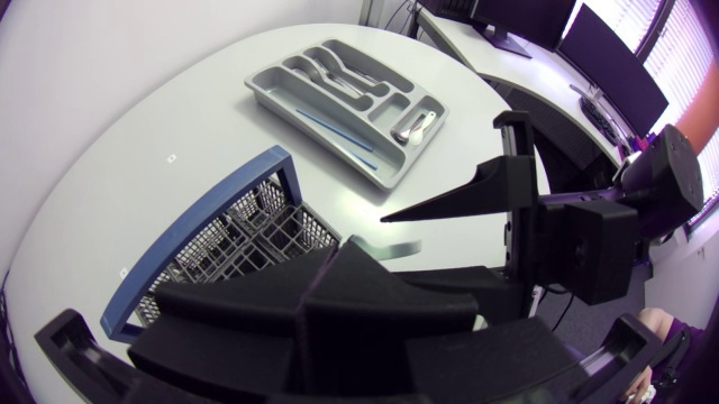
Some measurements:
Can you tell me which is farther away, pixel (x=482, y=147) or the basket near (x=243, y=229)? pixel (x=482, y=147)
Can you tell me which is farther away, pixel (x=425, y=144) or pixel (x=238, y=64)? pixel (x=238, y=64)
Can you tell me which is farther away, pixel (x=442, y=195) or pixel (x=408, y=201)? pixel (x=408, y=201)
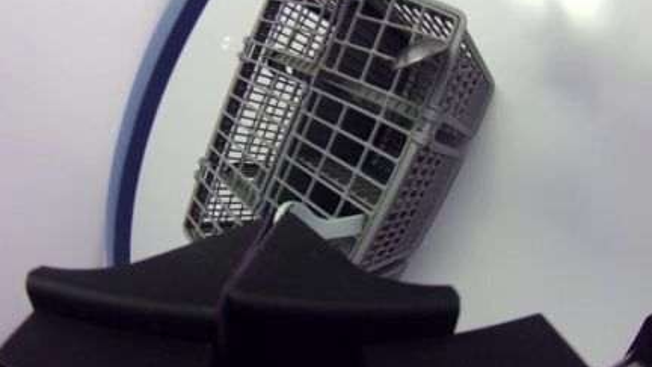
Can you tell me which is farther away, pixel (x=67, y=135) or pixel (x=474, y=277)? pixel (x=67, y=135)
Can you tell me which is farther away, pixel (x=181, y=121) or the basket near (x=332, y=115)? pixel (x=181, y=121)
Can you tell me which is farther away, pixel (x=55, y=0) or pixel (x=364, y=252)? pixel (x=55, y=0)
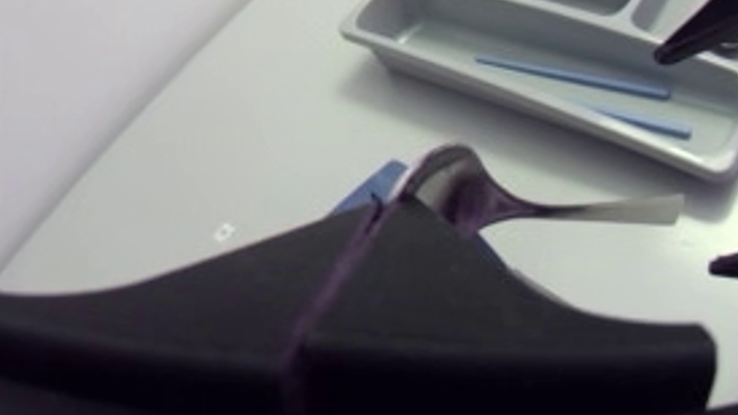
Can you tell me which is farther away, pixel (x=152, y=133) or the drawer organizer near (x=701, y=128)? pixel (x=152, y=133)
Can you tell me which is farther away, pixel (x=601, y=163) or pixel (x=71, y=76)? pixel (x=71, y=76)
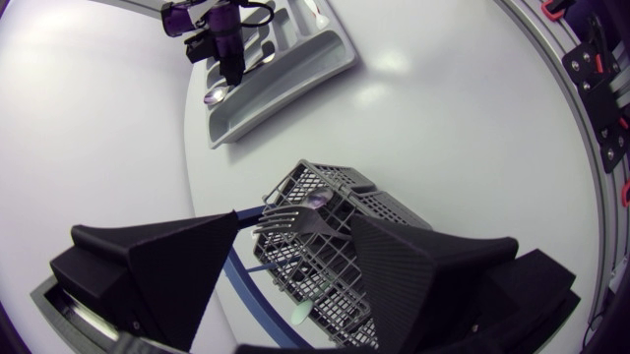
Can you tell me which is farther away, the basket near (x=395, y=212) or the fork near (x=294, y=221)? basket
Can you tell me which is farther away, pixel (x=458, y=223) or pixel (x=433, y=277)? pixel (x=458, y=223)
